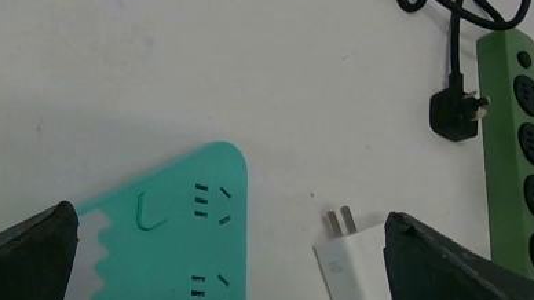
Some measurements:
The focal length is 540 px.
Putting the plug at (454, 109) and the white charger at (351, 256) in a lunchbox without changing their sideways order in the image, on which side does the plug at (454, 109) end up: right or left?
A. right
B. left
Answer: A.
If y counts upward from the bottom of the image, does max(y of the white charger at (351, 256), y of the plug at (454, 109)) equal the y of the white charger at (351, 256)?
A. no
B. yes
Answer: A.
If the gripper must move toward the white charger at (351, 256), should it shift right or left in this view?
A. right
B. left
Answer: A.
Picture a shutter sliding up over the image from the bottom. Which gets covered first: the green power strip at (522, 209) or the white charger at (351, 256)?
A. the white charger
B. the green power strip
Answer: A.
